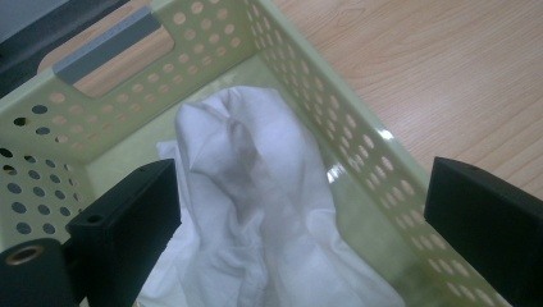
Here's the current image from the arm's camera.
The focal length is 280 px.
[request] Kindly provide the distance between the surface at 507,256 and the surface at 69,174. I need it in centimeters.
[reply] 28.0 cm
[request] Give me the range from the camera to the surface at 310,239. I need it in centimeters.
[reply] 17.4 cm
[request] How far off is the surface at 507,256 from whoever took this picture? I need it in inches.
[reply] 2.6 in
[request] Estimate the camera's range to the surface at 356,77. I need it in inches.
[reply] 9.3 in
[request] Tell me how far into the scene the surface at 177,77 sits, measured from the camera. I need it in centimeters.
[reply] 23.8 cm
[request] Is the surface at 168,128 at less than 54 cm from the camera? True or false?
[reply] True
